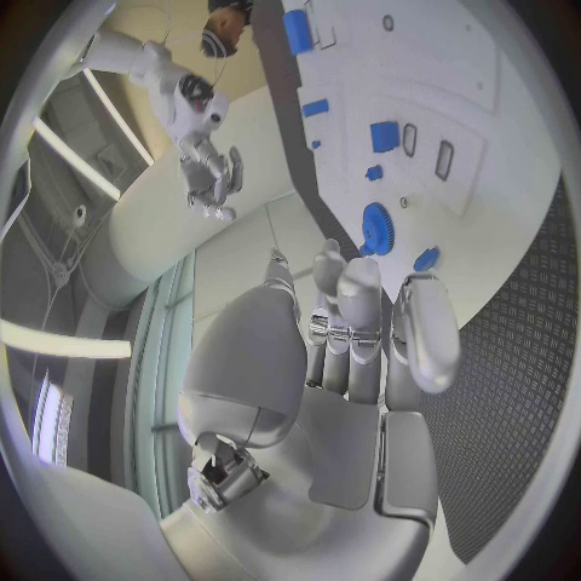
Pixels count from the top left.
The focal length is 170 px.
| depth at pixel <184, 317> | 61 in |
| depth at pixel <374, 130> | 4 in |
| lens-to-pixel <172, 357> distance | 55 in |
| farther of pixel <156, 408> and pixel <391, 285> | pixel <156, 408> |
